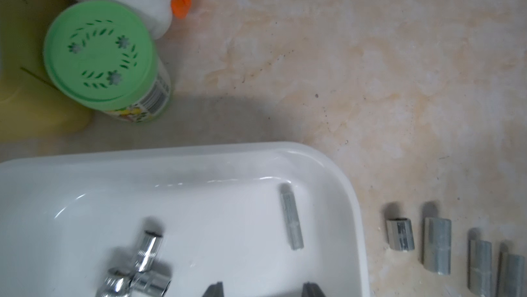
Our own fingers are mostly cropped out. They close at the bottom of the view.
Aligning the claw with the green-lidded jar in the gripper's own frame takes 0.111 m to the left and 0.080 m up.
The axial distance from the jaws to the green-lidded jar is 0.099 m.
